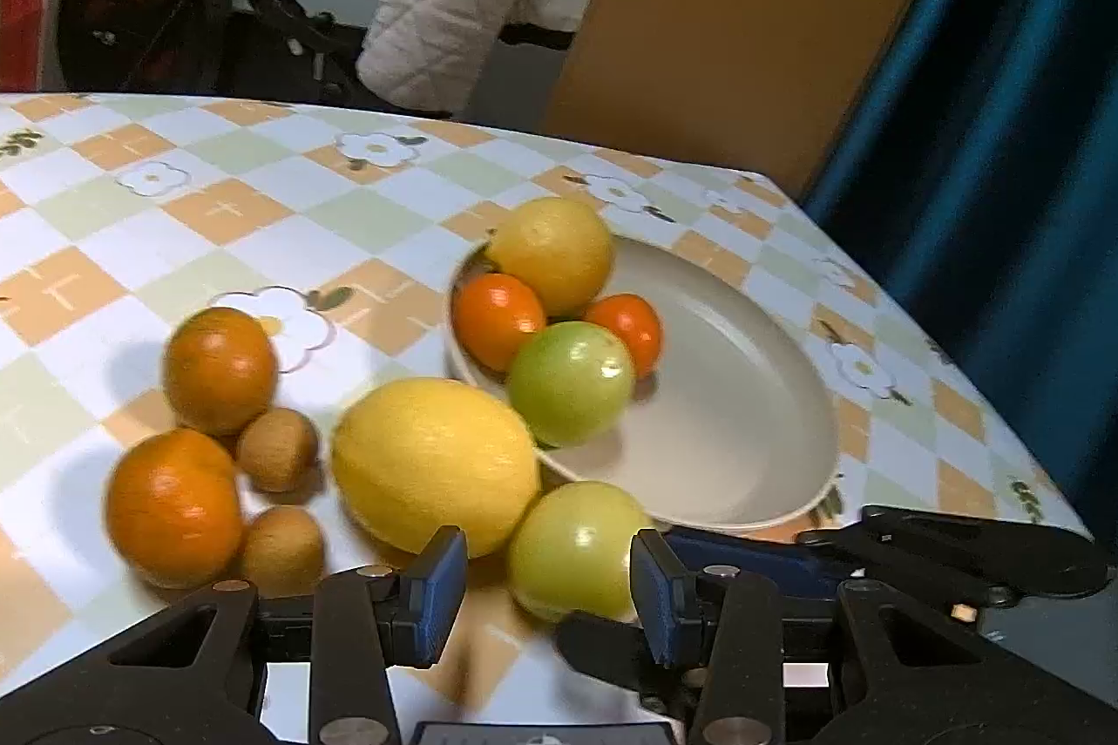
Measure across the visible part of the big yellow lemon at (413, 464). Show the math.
Actual size ~ 6.4 cm
Edges: (329, 459), (541, 474)
Apparent size = sqrt((541 - 329)**2 + (474 - 459)**2) = 213 px
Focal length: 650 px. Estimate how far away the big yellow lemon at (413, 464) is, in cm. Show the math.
Distance from the camera = focal length * actual size / apparent size = 650 * 6.4 / 213 = 19.5 cm
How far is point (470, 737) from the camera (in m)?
0.060
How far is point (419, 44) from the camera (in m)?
0.730
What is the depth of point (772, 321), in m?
0.344
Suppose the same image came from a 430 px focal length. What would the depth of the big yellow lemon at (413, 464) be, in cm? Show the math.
Distance from the camera = focal length * actual size / apparent size = 430 * 6.4 / 213 = 12.9 cm
